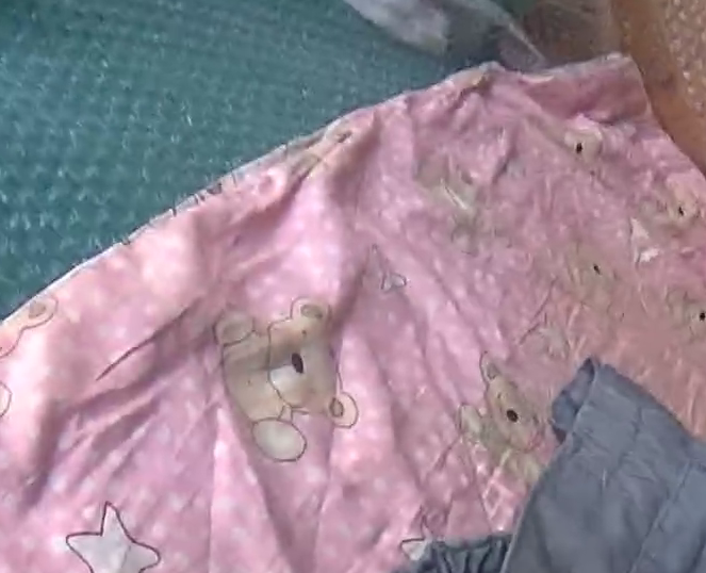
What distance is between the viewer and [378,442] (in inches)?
11.94

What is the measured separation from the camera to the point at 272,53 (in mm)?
400

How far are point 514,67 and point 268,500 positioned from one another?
41.4cm

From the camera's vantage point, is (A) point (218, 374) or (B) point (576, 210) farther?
(B) point (576, 210)

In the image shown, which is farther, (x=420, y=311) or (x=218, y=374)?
(x=420, y=311)

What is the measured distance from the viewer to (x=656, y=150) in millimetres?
610

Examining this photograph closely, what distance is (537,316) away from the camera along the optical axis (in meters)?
0.432

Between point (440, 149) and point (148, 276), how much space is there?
232mm

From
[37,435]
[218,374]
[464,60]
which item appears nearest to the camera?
[37,435]

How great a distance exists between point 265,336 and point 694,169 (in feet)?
1.463

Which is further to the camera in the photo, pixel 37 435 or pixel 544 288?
pixel 544 288

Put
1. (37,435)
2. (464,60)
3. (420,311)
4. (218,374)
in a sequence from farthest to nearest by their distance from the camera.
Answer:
1. (464,60)
2. (420,311)
3. (218,374)
4. (37,435)

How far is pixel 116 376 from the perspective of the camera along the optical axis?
24.0cm

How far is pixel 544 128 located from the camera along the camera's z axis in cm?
55.2

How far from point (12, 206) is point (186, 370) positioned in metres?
0.085

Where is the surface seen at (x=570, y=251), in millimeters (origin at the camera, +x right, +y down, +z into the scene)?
(141, -25, 507)

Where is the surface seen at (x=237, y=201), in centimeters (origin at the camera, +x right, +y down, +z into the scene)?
(-4.6, -3.4, 31.4)

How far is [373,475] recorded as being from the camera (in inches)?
11.55

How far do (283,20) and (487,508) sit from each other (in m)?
0.278

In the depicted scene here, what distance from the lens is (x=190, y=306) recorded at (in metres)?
0.271

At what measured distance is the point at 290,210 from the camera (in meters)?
0.336

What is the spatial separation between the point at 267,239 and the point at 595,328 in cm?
24.6

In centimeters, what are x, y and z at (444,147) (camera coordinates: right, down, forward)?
(5.1, -8.1, 45.6)
